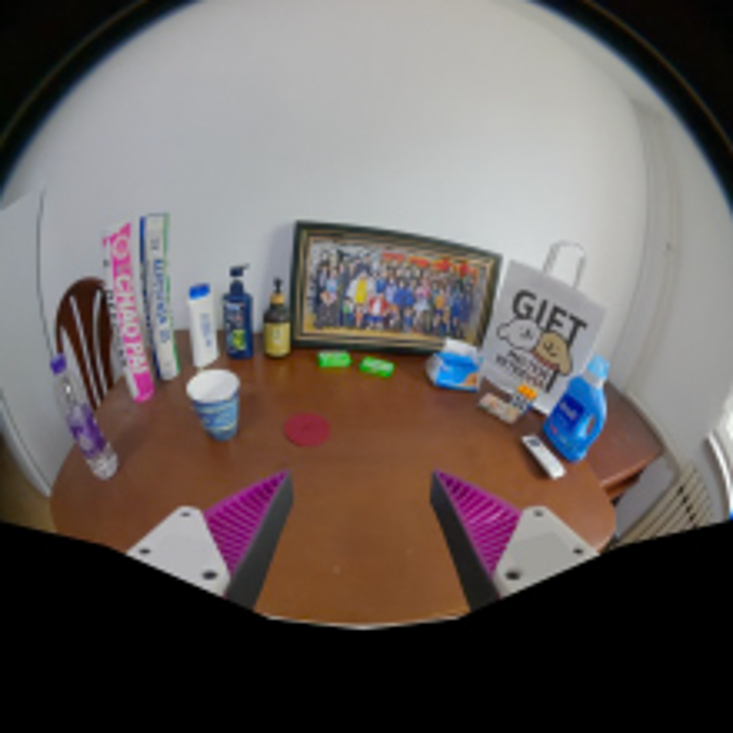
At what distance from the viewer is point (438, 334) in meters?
0.862

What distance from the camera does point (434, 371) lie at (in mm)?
730

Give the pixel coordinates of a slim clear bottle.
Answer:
(81,418)

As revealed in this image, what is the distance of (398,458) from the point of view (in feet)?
1.685

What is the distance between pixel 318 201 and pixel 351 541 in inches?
30.43

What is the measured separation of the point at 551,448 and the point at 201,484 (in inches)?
28.87

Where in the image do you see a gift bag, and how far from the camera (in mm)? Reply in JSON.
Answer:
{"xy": [544, 328], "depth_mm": 640}

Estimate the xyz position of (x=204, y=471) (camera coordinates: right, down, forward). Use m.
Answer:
(-0.269, 0.176, 0.409)

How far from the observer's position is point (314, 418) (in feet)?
1.886

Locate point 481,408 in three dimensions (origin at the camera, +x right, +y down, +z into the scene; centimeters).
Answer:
(28.6, 10.4, 68.3)

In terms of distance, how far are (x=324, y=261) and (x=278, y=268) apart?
0.474ft

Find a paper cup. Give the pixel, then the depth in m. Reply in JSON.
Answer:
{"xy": [214, 401], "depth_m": 0.409}

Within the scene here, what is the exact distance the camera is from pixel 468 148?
2.077ft

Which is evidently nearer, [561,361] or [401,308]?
[561,361]

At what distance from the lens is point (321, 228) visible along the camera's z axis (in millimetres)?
678

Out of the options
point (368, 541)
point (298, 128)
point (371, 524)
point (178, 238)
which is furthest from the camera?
point (178, 238)

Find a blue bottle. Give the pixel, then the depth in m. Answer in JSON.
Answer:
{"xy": [578, 411], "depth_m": 0.530}

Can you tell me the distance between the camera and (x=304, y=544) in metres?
0.343

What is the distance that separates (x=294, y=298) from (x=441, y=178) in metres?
0.543

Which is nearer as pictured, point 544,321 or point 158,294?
point 158,294

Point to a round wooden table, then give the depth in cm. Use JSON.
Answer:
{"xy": [341, 494], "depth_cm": 42.9}

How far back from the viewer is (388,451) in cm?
52.5
